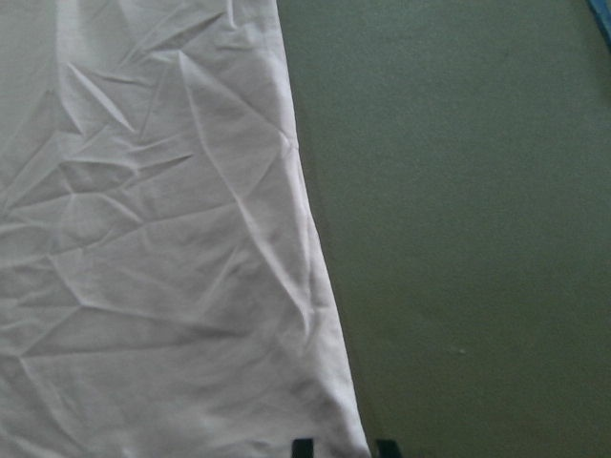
**Question:** Determine whether pixel column 225, row 369 is positioned farther from the camera than pixel column 187, row 125.
**Answer:** Nope

**Question:** Quick one: depth of pixel column 15, row 360?
**Answer:** 0.181 m

**Question:** the depth at pixel column 490, row 119?
**Answer:** 0.186 m

**Question:** Depth estimate for pixel column 389, row 445, please.
**Answer:** 0.156 m

**Question:** what is distance between pixel column 18, row 139 and pixel column 225, row 369
**Answer:** 0.150 m

**Question:** checking depth order, pixel column 106, row 308 or pixel column 18, row 139 nearer the camera?
**Answer:** Pixel column 106, row 308

